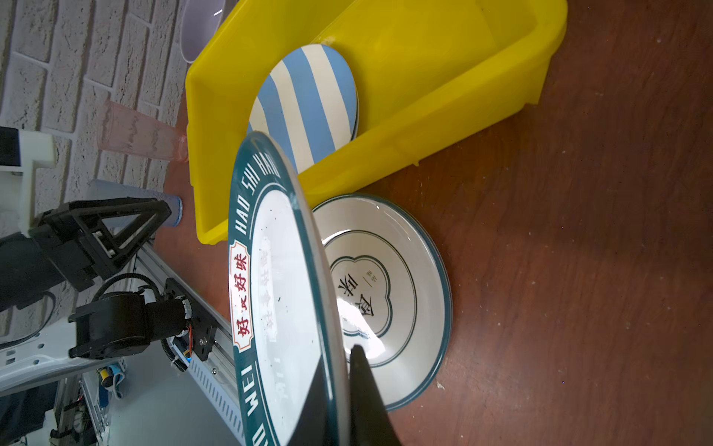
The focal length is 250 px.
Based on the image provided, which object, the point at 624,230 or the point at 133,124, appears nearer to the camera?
the point at 624,230

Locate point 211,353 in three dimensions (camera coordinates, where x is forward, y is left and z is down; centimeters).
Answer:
(44.0, 22.9, 22.4)

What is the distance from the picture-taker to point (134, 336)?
39.4cm

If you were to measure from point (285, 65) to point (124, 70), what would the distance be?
0.489 m

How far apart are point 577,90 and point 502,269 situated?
14.2 centimetres

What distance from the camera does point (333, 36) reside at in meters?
0.329

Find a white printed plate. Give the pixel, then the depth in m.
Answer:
(278, 308), 0.167 m

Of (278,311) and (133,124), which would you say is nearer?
(278,311)

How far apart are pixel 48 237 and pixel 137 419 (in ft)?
1.927

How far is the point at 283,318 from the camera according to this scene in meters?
0.161

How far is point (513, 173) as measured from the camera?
212 millimetres

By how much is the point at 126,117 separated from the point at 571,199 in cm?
64.5

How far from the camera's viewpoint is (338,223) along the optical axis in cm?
28.2

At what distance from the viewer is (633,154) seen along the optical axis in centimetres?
17.3

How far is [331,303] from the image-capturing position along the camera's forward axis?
2.78 inches

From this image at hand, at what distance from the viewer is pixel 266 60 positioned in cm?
35.9

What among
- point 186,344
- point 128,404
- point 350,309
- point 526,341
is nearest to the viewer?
point 526,341

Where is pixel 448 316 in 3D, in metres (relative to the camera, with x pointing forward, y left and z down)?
(0.213, -0.091, 0.079)
